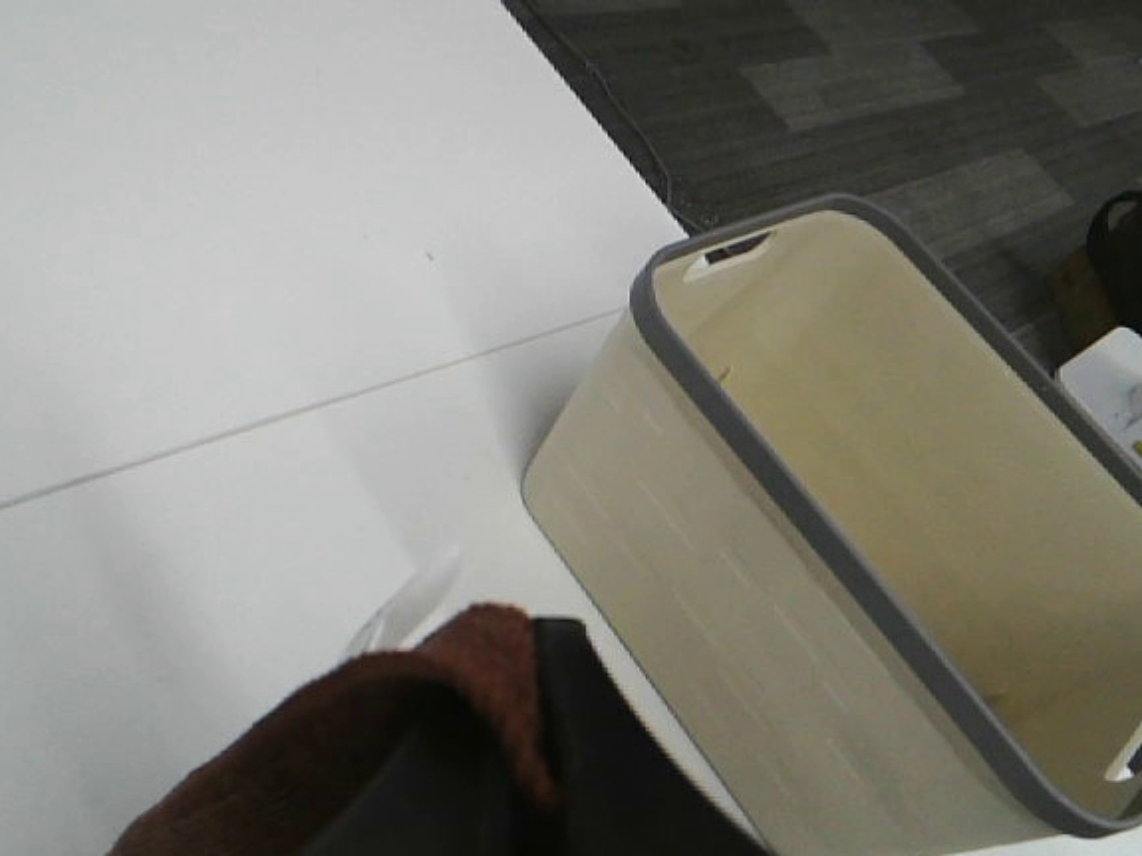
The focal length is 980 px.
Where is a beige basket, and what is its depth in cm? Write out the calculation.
Position in the image: (868, 674)
Opposite edges: (658, 257), (1084, 835)
Span in the image = √((1084 − 658)² + (835 − 257)²) = 718 px
Physical span ≈ 34.2 cm
Distance = focal length × physical span / span in the image = 980 × 34.2 / 718 = 46.7 cm
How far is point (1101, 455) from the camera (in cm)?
60.0
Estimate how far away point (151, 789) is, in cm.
48.4
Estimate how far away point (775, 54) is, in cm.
286.5
